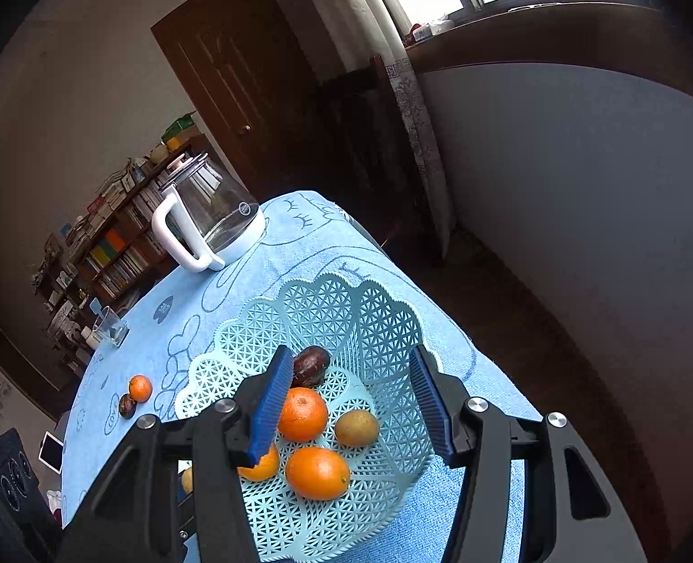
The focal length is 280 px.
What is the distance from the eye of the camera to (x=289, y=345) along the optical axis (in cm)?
24.4

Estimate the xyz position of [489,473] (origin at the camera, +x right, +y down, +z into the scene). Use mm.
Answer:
(33, 45, 47)

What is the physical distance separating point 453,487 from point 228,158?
78.81 inches

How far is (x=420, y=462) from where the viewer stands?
109 millimetres

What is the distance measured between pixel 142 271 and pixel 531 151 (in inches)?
96.79

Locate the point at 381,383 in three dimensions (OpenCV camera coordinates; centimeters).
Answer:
(2.5, 7.3, 19.0)

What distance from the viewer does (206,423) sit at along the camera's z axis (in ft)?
0.214

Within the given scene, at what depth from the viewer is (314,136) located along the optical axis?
1.670 metres

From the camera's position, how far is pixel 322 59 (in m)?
1.079

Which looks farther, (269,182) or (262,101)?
(269,182)

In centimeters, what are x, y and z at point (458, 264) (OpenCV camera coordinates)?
(47.5, -7.1, 111.6)

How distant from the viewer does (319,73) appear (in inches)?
49.17

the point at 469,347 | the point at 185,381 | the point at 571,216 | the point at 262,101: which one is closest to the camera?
the point at 469,347

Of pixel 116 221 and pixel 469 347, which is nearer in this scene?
pixel 469 347

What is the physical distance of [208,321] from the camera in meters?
0.355

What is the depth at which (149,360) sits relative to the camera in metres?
0.358

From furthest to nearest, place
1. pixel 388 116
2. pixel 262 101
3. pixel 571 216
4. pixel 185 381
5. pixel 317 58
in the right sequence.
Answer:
pixel 262 101 > pixel 317 58 > pixel 388 116 > pixel 571 216 > pixel 185 381

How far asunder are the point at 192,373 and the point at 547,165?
72.5 cm

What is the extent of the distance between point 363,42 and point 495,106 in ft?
1.835

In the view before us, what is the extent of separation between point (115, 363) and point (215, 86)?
174.7cm

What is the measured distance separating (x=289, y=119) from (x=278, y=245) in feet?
5.113

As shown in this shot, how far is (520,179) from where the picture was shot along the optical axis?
0.595 meters

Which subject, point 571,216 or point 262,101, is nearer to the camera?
point 571,216
